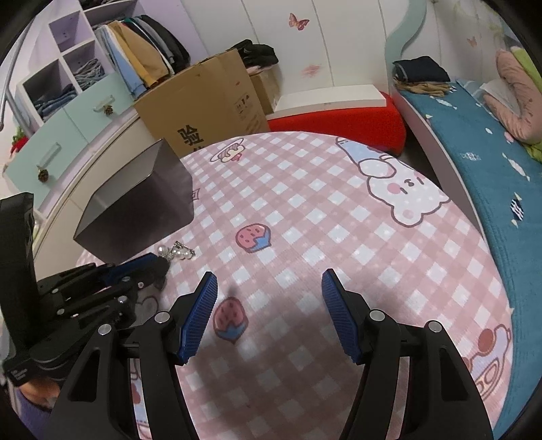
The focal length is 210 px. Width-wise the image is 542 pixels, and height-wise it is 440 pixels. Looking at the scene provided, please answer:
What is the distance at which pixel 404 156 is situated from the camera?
3.474 feet

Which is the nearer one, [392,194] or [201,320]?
[201,320]

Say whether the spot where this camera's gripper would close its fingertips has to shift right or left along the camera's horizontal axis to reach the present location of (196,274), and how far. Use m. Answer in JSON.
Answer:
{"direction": "left", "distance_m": 0.059}

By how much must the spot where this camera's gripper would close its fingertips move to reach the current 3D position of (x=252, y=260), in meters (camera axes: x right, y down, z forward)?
(-0.012, -0.011, 0.026)

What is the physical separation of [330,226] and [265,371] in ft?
0.358

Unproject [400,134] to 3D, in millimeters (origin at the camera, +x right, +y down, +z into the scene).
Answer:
(756, -518, 930)

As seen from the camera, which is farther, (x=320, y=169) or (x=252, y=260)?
(x=320, y=169)

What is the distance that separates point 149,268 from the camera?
6.10 inches

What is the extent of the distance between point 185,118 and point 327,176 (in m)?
0.791

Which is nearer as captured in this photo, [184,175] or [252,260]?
[252,260]

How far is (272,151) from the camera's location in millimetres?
234

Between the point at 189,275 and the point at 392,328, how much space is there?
0.504 ft

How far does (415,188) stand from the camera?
14.1 cm

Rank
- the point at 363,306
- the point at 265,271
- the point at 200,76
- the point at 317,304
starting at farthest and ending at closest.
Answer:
the point at 200,76 → the point at 265,271 → the point at 317,304 → the point at 363,306

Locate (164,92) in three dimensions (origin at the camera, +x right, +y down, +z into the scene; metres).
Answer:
(-0.409, -0.527, 0.635)

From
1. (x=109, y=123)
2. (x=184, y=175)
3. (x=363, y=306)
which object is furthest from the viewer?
(x=109, y=123)

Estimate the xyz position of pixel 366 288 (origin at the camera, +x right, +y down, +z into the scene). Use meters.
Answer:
(0.061, 0.039, 0.114)

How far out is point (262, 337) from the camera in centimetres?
11.8

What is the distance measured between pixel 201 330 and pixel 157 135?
101.5 cm

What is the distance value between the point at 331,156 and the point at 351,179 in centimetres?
4.1

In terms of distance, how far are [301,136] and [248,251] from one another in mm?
157

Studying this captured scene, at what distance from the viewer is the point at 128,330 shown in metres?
0.068

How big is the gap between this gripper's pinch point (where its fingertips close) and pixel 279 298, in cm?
1.3

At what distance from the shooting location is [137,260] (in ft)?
0.535

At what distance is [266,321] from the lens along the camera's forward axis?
124 millimetres

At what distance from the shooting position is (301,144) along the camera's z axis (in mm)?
224

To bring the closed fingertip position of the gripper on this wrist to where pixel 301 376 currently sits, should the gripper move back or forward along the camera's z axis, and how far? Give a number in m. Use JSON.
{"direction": "back", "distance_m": 0.034}
